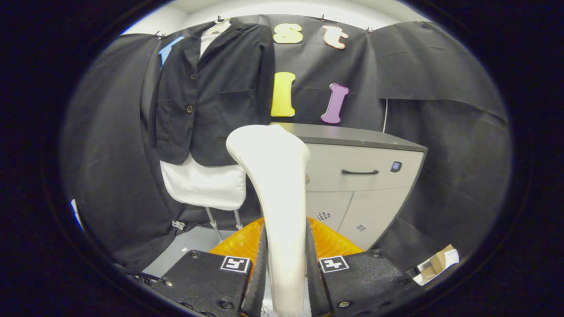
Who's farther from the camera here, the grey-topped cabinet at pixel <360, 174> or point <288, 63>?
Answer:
point <288, 63>
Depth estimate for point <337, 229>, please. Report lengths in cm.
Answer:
46.2
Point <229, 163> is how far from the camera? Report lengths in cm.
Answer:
42.5
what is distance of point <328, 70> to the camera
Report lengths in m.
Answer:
0.784
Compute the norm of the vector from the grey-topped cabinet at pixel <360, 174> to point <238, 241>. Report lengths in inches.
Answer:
14.2
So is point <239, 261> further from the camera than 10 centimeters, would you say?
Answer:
nope
